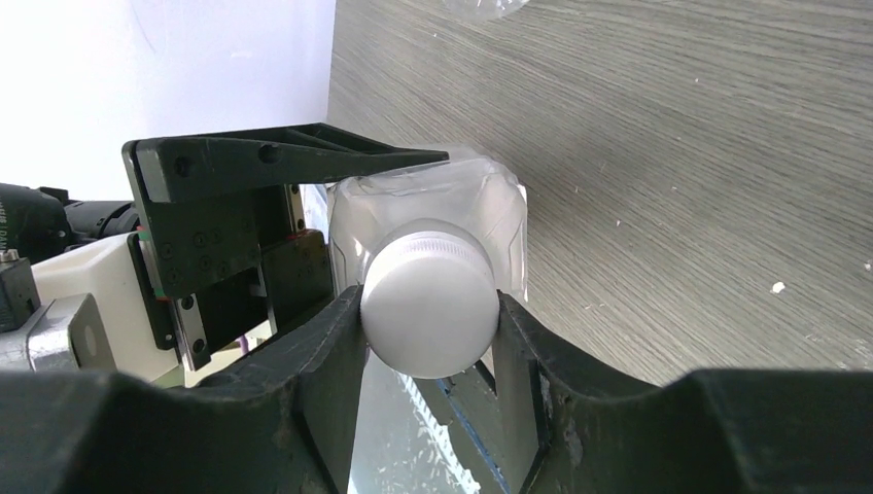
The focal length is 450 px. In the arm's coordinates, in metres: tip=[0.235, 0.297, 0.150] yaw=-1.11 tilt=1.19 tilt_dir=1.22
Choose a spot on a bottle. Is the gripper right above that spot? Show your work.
Bottle: at (428, 220)
Spot straight below the gripper: (673, 263)
Offset right in the picture: about -0.012 m
Offset up in the picture: about 0.025 m
Picture right, in the arm's axes = (cos(yaw), sin(yaw)) = (cos(-1.11), sin(-1.11)) = (0.445, -0.896)
Picture up, in the arm's axes = (-sin(yaw), cos(yaw)) = (0.896, 0.445)
Move = offset right * picture right + offset up * picture up = -0.012 * (0.445, -0.896) + 0.025 * (0.896, 0.445) = (0.017, 0.022) m
Target = tip + move = (0.235, 0.297) + (0.017, 0.022) = (0.252, 0.319) m
Distance to move = sqrt(0.017^2 + 0.022^2) = 0.028 m
Lined up (within 0.02 m)? 0.028 >= 0.02, so no
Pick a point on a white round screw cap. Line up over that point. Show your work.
White round screw cap: at (428, 298)
Spot straight below the gripper: (673, 263)
Offset right in the picture: about 0.017 m (as if seen from straight overhead; perspective puts the point's pixel left of the landing spot)
Offset up in the picture: about 0.005 m (as if seen from straight overhead; perspective puts the point's pixel below the landing spot)
Picture right, in the arm's axes = (cos(yaw), sin(yaw)) = (cos(-1.11), sin(-1.11)) = (0.445, -0.896)
Picture up, in the arm's axes = (-sin(yaw), cos(yaw)) = (0.896, 0.445)
Move = offset right * picture right + offset up * picture up = 0.017 * (0.445, -0.896) + 0.005 * (0.896, 0.445) = (0.012, -0.013) m
Target = tip + move = (0.235, 0.297) + (0.012, -0.013) = (0.247, 0.284) m
Distance to move = sqrt(0.012^2 + (-0.013)^2) = 0.018 m
Already lined up (within 0.02 m)? 0.018 < 0.02, so yes
